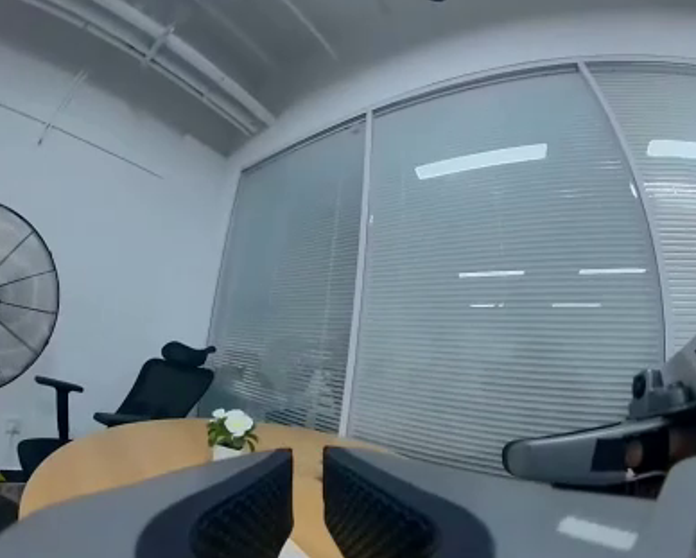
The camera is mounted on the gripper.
The z-distance from the camera to pixel (142,182) is 1.52 meters.
The z-distance from the camera to pixel (178,449) is 0.53 meters.
From where the picture was taken, pixel (246,268) is about 1.64 meters away.
Straight-line distance, pixel (99,210) to pixel (235,307): 1.09 meters.
Pixel (99,210) sits 1.26 meters from the camera.
Pixel (266,198) sits 1.75 meters from the camera.
The camera sees pixel (296,115) at a depth of 1.86 meters.
Measured from the camera, pixel (235,307) is 1.58 meters away.
